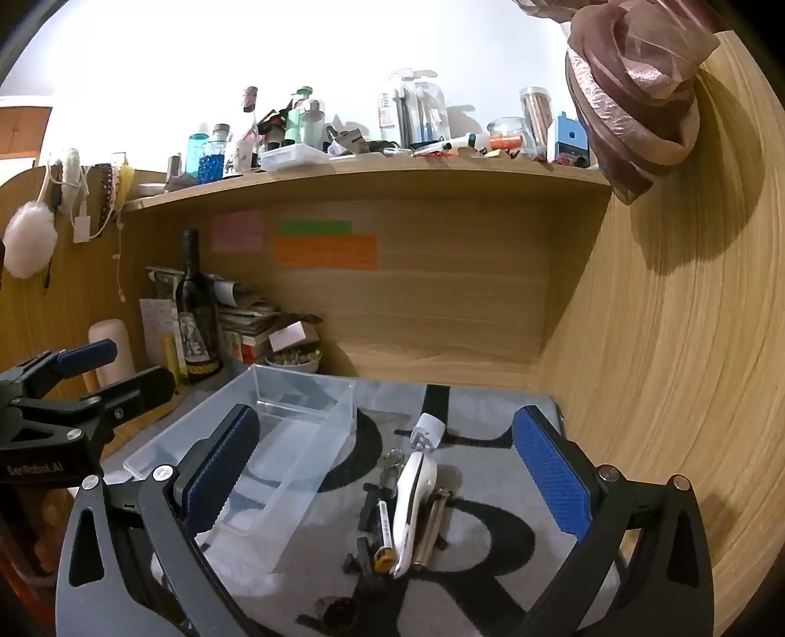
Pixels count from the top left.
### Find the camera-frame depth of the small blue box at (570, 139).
I'd say 0.283m.

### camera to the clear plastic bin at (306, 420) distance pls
0.413m.

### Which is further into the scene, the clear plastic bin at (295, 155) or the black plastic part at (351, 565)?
The clear plastic bin is more distant.

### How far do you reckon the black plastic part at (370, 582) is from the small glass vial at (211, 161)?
About 0.556m.

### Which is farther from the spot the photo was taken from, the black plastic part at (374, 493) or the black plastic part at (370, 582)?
My answer is the black plastic part at (374, 493).

